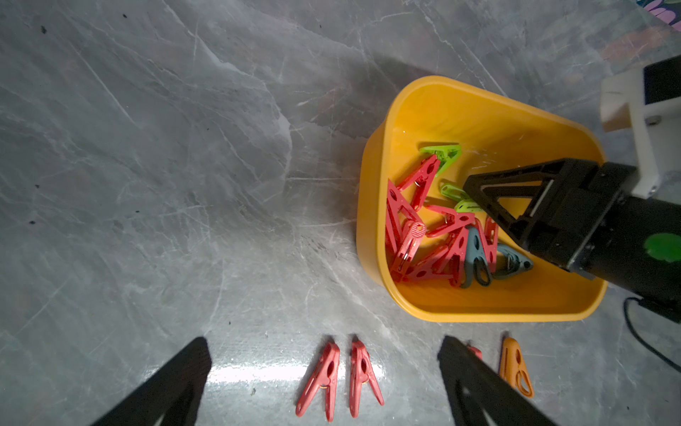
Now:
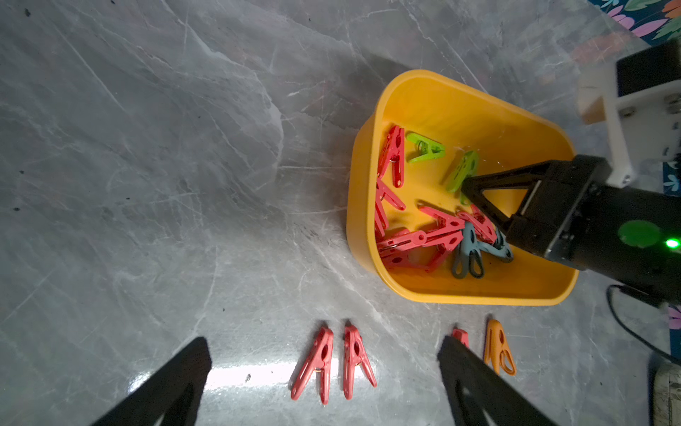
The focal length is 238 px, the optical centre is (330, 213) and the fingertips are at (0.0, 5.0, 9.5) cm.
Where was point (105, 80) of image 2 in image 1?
[116, 94]
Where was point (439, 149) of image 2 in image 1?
[455, 152]
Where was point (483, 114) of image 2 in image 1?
[501, 117]
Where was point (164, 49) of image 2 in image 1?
[174, 62]
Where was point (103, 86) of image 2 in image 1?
[115, 100]
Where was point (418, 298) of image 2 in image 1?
[427, 317]
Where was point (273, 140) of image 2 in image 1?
[281, 151]
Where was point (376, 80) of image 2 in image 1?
[388, 86]
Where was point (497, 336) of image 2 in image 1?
[514, 356]
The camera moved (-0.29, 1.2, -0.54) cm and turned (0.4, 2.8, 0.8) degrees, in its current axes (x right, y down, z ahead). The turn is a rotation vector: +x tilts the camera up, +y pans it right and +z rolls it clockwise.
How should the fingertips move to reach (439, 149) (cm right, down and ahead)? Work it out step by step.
Match in image 1: (455, 152)
Lens distortion: small
Corrected for the turn = (455, 152) rotated by (-0.4, -2.8, -0.8) degrees = (439, 154)
Parallax in y = 154 - 149 = 5 px, too small to triangulate
Estimated depth ~ 25.9 cm
Right of the camera ~ 11.9 cm
Down from the camera ~ -6.6 cm
From the fingertips = (right, down, depth) - fingertips = (11.9, -6.6, 25.9) - (0.0, 5.0, 9.5) = (11.9, -11.6, 16.4) cm
Between the fingers? no
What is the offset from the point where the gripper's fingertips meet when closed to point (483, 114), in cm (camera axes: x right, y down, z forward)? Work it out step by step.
Match in image 1: (501, 117)
Lens distortion: small, but non-square pixels can throw off triangulation
Estimated depth ~ 22.1 cm
Right of the camera ~ 14.3 cm
Down from the camera ~ -8.7 cm
From the fingertips = (right, down, depth) - fingertips = (14.3, -8.7, 22.1) - (0.0, 5.0, 9.5) = (14.3, -13.7, 12.6) cm
Between the fingers? no
